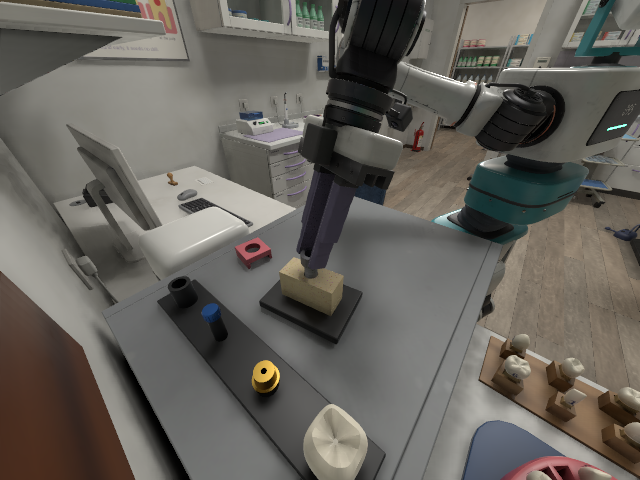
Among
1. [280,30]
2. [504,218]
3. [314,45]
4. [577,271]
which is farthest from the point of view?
[314,45]

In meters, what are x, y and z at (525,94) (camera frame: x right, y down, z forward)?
(0.374, -0.265, 0.431)

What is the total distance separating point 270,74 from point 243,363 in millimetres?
2372

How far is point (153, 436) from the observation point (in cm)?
27.8

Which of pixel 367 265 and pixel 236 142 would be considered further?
pixel 236 142

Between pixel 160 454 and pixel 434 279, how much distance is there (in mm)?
454

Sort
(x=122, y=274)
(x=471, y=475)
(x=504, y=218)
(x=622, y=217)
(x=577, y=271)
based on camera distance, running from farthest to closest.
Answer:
(x=622, y=217), (x=577, y=271), (x=122, y=274), (x=504, y=218), (x=471, y=475)

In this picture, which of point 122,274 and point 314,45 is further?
point 314,45

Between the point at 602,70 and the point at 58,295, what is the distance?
2.941 feet

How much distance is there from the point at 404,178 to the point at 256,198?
2.80 m

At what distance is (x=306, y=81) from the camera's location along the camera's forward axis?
92.83 inches

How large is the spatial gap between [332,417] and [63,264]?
0.59 meters

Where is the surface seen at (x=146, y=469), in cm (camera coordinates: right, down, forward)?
(-14.6, 19.3, 19.9)

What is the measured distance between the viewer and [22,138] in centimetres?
116.8

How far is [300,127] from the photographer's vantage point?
2.05 metres

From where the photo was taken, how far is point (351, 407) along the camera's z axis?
27.1 cm

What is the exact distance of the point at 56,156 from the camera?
4.182 feet

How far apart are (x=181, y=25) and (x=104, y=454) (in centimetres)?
213.5

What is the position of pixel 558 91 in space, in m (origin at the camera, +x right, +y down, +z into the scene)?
(0.455, -0.284, 0.452)

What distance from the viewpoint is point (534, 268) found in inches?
75.48

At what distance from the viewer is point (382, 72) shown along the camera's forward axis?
8.74 inches

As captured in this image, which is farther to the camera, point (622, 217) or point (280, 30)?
point (622, 217)

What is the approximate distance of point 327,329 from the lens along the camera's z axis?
33.5cm
